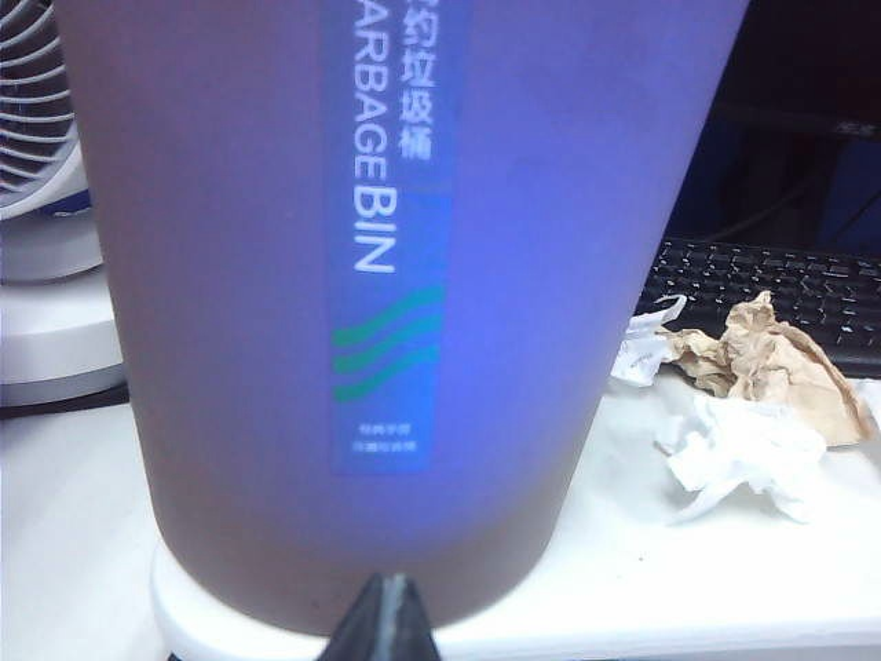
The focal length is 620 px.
Prompt: How far is the white fan @ (36, 110) displaced vertically from the end effector's aim, in the end effector frame?
Response: Up by 2.7 centimeters.

